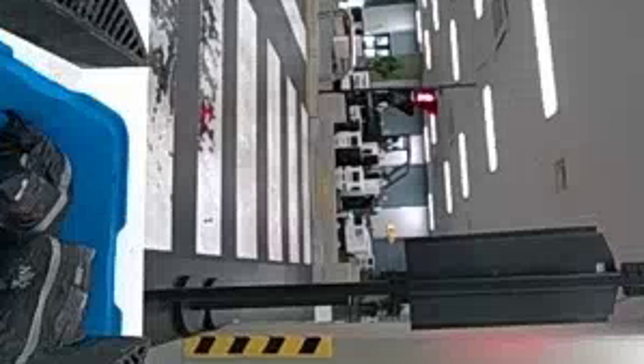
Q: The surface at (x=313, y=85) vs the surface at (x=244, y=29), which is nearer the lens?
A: The surface at (x=244, y=29).
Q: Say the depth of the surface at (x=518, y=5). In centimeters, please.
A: Around 531 cm.
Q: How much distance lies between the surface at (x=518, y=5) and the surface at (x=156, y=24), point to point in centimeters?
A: Around 438 cm.
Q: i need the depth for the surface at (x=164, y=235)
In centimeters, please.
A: Around 234 cm.
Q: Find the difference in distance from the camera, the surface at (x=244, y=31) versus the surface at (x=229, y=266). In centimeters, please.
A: Around 70 cm.
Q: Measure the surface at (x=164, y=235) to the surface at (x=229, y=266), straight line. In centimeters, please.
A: Around 98 cm.
